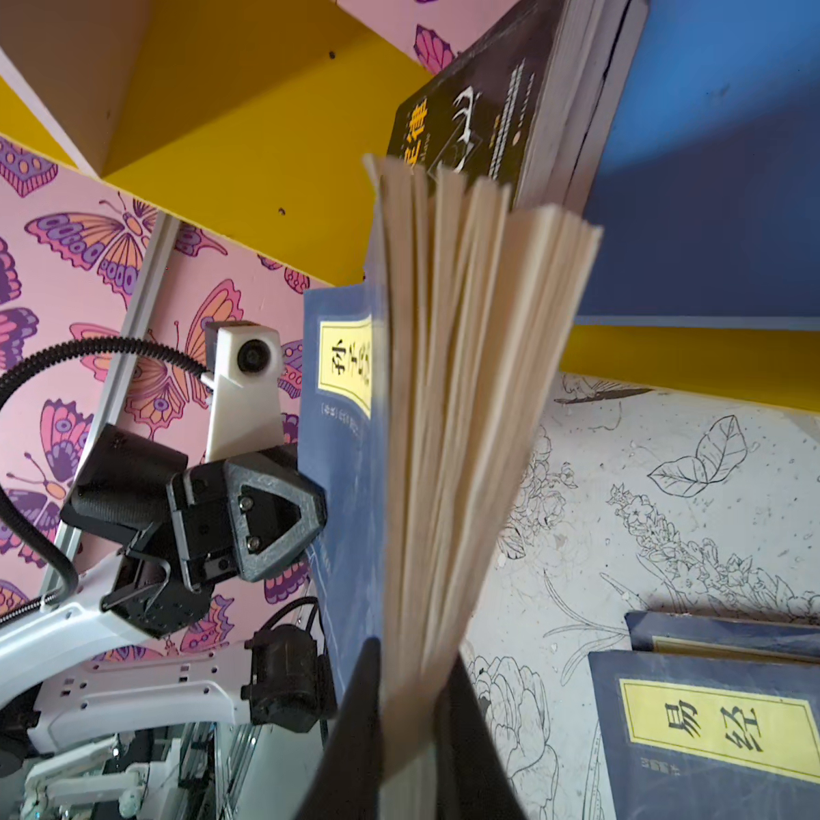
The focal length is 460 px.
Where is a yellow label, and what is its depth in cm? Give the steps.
Pixel: (752, 730)
Edges: (719, 760), (735, 692)
Apparent span = sqrt((735 - 719)^2 + (760 - 692)^2) = 70 px
Actual span ≈ 3.3 cm
Depth = focal length * actual span / apparent span = 460 * 3.3 / 70 = 21.7 cm
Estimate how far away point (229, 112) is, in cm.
34.8
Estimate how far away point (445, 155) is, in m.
0.31
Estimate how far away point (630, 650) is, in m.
0.31
